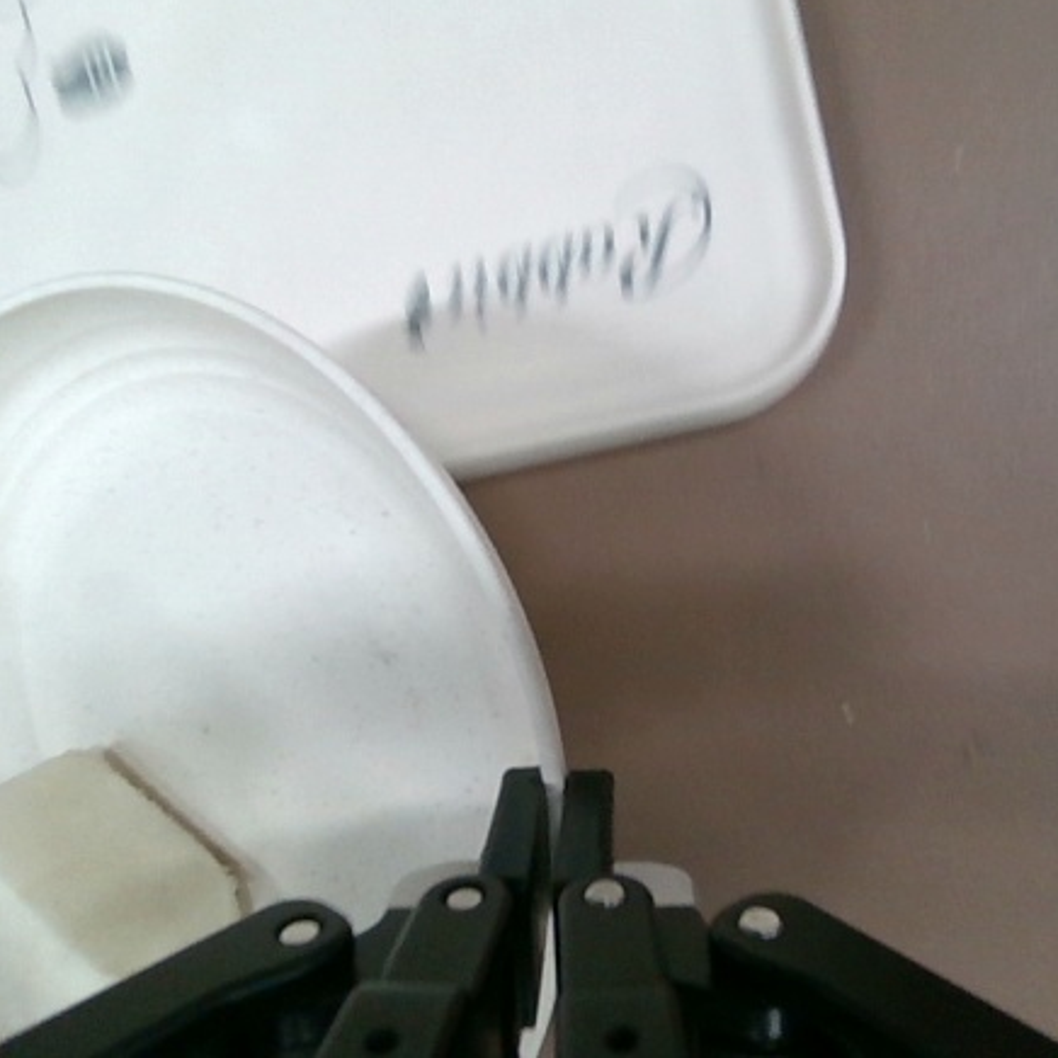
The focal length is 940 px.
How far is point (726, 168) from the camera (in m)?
0.230
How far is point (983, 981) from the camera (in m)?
0.220
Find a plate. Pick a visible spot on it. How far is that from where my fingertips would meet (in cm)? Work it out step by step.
Where the fingertips would meet: at (558, 821), depth ≈ 16.4 cm
Plate: at (141, 530), depth ≈ 19.3 cm
Forward = object depth − fingertip depth = 19.3 − 16.4 = 2.9 cm
Right of the fingertips ≈ -8.8 cm
Down from the fingertips ≈ -4.9 cm
Total distance = √(forward² + right² + down²) = √(2.9² + (-8.8)² + (-4.9)²) = 10.5 cm
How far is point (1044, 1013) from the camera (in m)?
0.217
